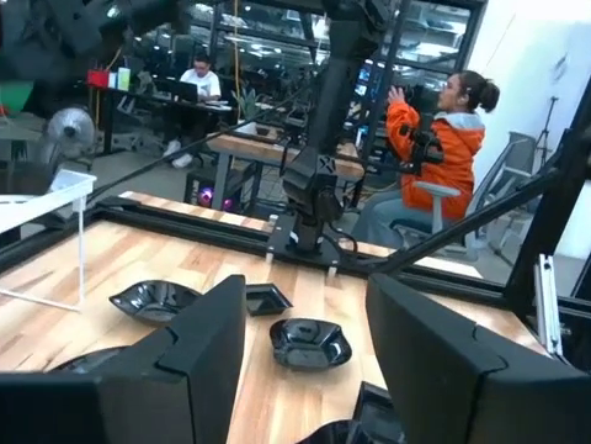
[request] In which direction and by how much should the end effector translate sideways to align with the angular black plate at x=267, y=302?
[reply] left 1.7 cm
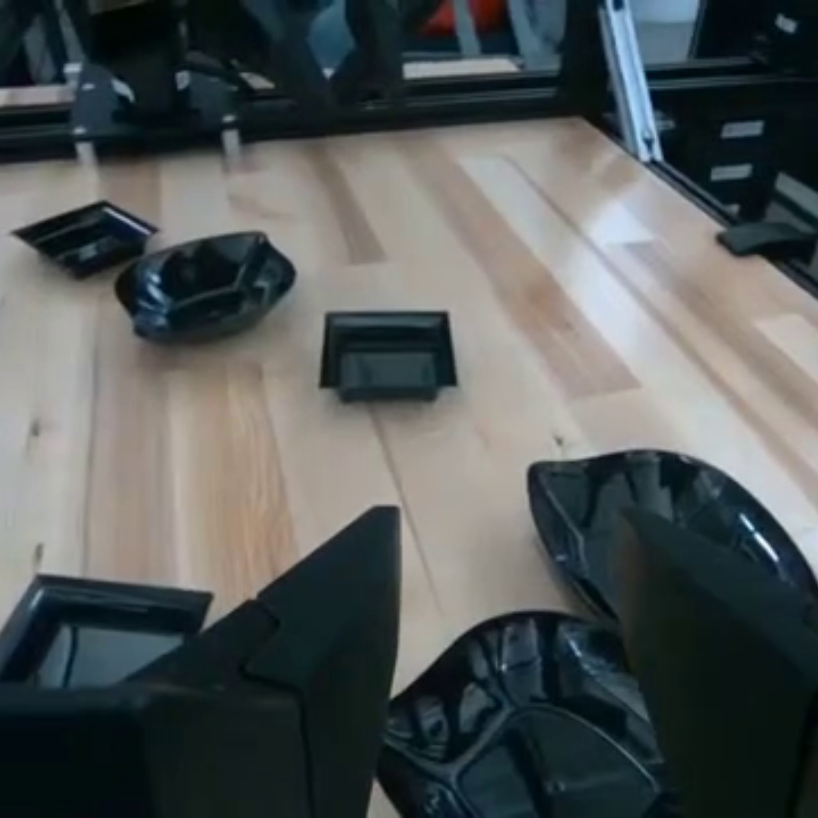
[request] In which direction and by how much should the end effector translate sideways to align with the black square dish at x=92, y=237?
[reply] left 22.0 cm
